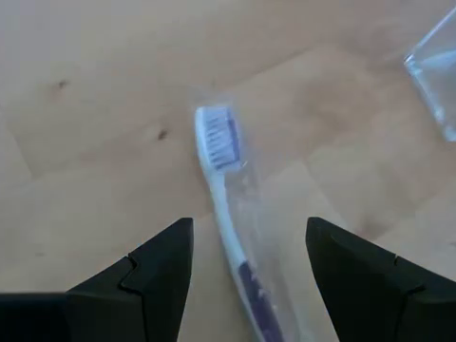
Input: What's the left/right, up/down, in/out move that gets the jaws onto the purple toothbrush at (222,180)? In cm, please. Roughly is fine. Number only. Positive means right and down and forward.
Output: (-1, -1, 2)
